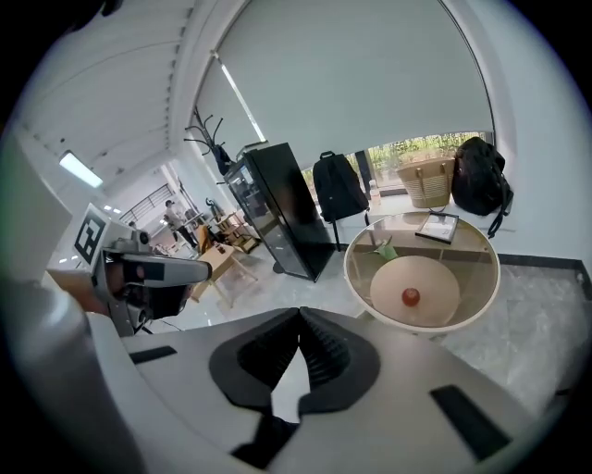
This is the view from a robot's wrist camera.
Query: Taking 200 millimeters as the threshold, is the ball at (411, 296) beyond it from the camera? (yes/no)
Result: Yes
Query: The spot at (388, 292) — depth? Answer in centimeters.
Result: Close to 47.1 centimeters.
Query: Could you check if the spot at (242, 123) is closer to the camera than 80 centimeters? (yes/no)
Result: No
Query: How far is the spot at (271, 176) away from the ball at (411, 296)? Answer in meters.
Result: About 1.015 meters apart.
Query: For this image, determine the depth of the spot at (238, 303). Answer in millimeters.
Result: About 1471 millimeters.
